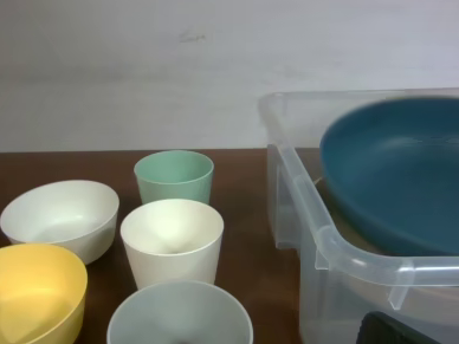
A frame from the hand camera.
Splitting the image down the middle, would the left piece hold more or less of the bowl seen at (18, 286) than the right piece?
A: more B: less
A
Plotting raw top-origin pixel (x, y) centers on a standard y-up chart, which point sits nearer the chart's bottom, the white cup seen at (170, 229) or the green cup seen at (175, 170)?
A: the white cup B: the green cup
B
